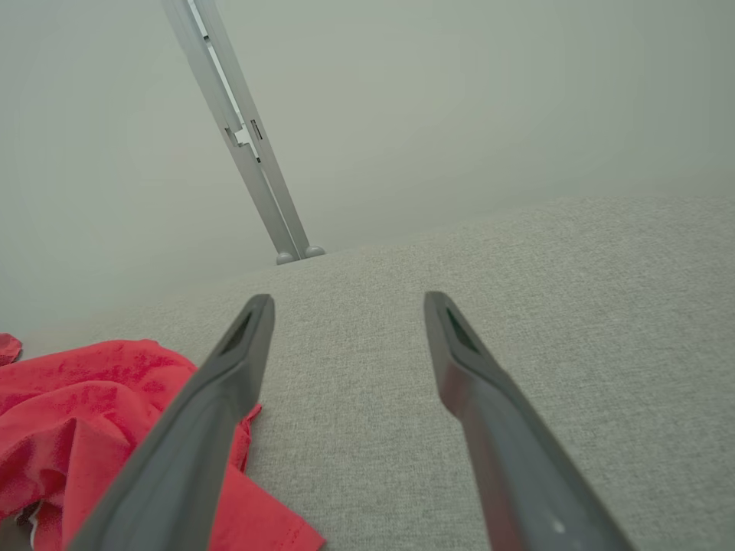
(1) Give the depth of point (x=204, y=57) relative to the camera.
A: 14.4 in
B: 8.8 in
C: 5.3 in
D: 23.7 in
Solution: D
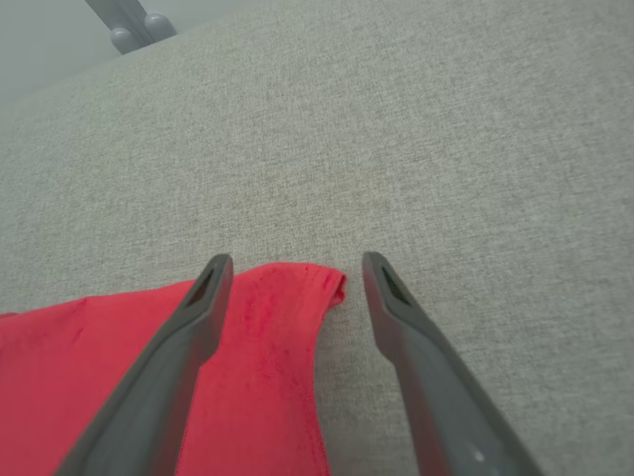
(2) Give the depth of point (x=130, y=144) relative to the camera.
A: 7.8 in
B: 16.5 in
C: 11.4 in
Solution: A
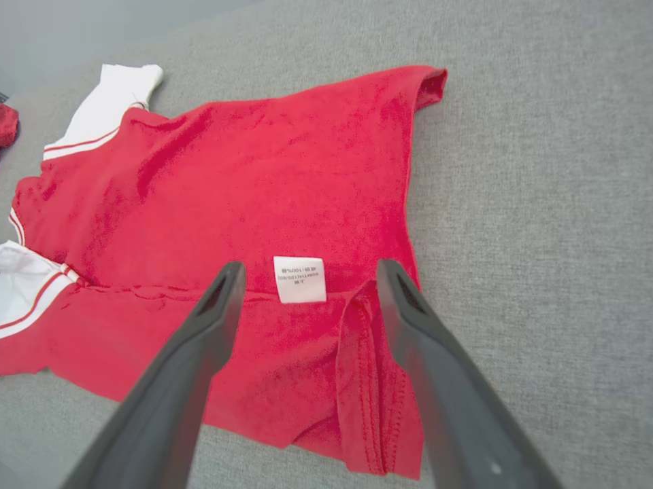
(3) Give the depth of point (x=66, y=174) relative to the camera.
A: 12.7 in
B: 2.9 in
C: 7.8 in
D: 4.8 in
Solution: A
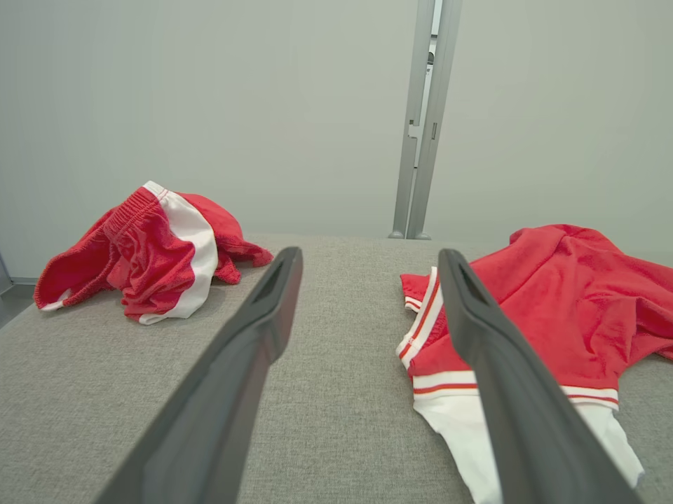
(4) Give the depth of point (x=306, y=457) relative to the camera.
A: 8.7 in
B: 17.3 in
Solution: A
